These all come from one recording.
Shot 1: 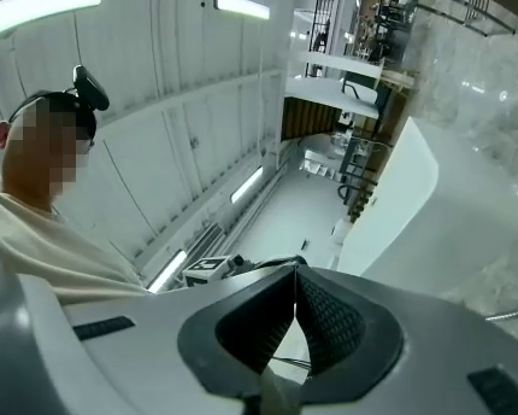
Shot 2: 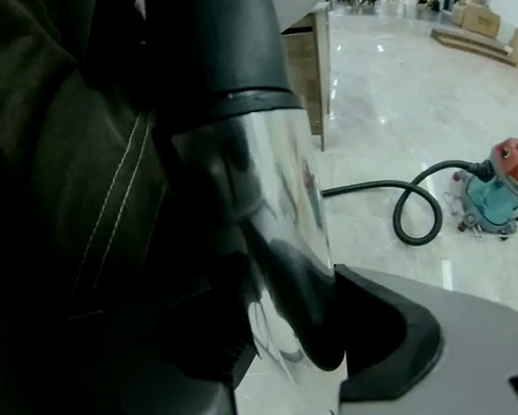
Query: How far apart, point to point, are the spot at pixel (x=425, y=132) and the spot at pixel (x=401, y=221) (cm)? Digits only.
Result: 74
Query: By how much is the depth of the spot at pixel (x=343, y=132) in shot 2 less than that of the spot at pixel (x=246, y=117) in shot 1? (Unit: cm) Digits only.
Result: 216
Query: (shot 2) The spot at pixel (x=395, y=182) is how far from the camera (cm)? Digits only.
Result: 72
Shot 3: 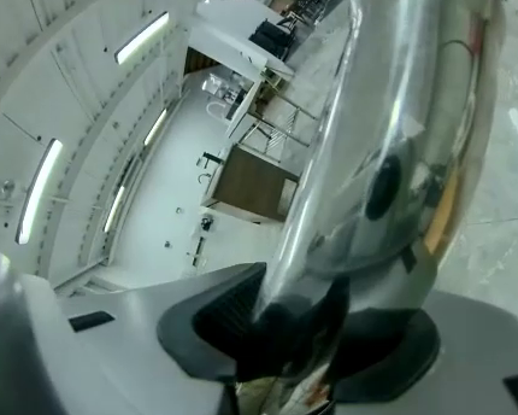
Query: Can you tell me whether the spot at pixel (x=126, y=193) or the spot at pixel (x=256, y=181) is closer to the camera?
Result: spot at pixel (x=256, y=181)
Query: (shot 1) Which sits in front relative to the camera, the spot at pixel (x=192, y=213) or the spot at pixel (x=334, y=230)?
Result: spot at pixel (x=192, y=213)
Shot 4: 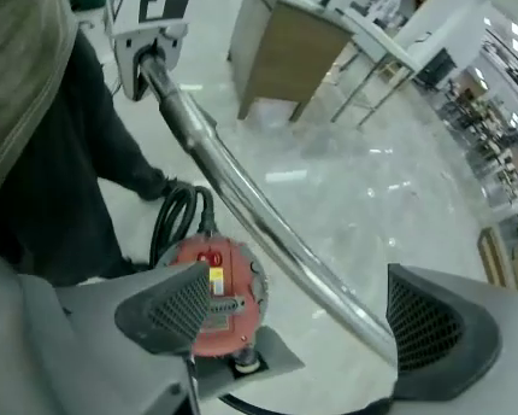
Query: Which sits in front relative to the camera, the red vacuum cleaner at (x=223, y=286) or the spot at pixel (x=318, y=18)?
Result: red vacuum cleaner at (x=223, y=286)
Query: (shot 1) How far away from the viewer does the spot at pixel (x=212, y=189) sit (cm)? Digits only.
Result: 316
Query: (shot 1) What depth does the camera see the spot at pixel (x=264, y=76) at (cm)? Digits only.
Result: 294
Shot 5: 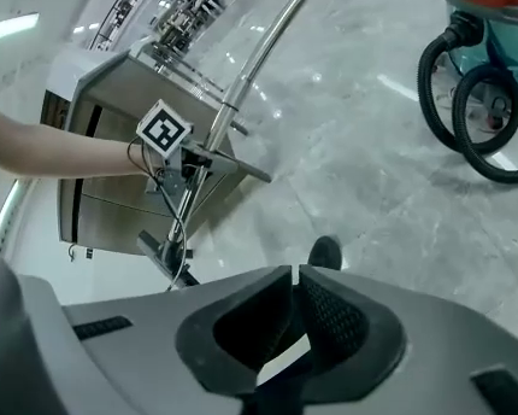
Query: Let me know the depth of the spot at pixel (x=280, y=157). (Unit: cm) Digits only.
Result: 82
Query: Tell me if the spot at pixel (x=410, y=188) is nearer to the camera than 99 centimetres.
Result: yes
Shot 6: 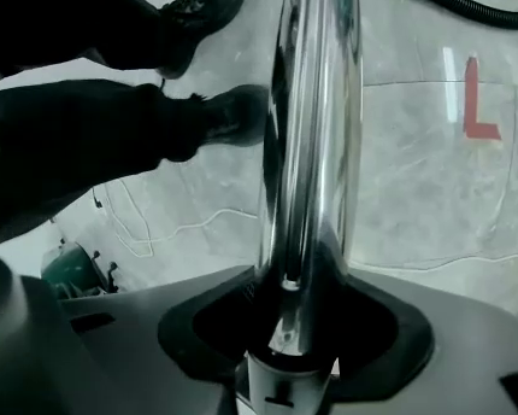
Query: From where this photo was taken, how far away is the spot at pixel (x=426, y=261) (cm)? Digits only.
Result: 33
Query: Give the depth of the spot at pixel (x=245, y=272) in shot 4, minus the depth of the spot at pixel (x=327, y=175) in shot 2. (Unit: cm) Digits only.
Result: -48
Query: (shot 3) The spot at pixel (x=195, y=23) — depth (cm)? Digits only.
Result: 272
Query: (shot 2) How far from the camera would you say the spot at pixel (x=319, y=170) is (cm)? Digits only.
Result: 97
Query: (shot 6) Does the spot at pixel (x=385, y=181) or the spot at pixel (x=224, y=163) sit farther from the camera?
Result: spot at pixel (x=224, y=163)
